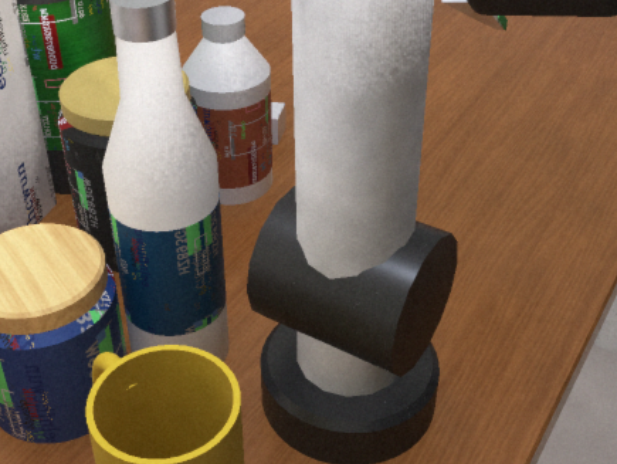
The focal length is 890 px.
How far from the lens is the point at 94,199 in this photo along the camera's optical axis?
1.828 feet

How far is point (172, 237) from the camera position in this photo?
0.46 meters

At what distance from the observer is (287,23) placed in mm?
903

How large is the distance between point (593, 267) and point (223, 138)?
0.27 meters

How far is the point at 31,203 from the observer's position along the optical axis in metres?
0.63

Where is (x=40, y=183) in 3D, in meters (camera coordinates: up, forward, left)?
(0.035, 0.631, 0.193)

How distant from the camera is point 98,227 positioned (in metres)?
0.57

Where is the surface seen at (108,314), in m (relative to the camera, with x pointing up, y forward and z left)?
(-0.043, 0.461, 0.104)

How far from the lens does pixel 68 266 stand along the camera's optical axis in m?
0.46

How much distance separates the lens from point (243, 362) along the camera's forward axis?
53.8 cm

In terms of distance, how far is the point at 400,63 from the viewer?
35.1cm

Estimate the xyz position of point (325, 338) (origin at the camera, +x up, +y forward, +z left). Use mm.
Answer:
(-52, 442, -8)

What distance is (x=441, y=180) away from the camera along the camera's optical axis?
2.254ft
